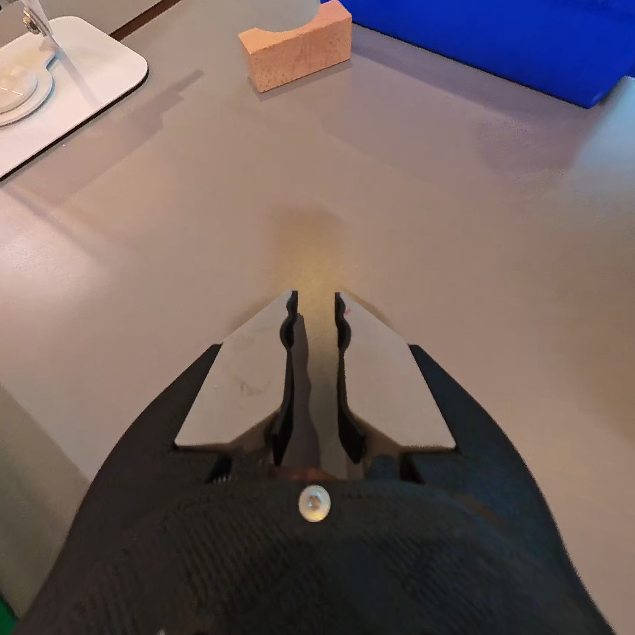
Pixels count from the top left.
Input: Quick one: depth of the point at column 117, row 48 (inches)?
Output: 10.4
Input: Give me the range from the camera to the point at column 494, row 260. (in inches)
Output: 6.7
Input: Report the depth value at the point at column 549, row 283. (in inches)
Output: 6.4
